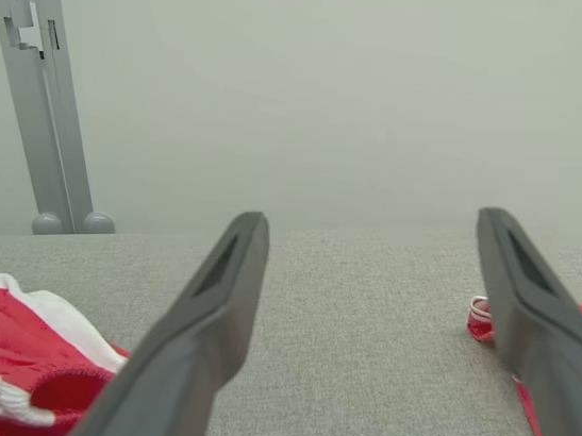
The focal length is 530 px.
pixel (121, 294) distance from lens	37.8cm.
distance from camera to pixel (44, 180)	76.0cm.
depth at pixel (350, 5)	65.4cm.
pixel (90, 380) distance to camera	22.3cm.
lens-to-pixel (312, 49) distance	68.0cm.
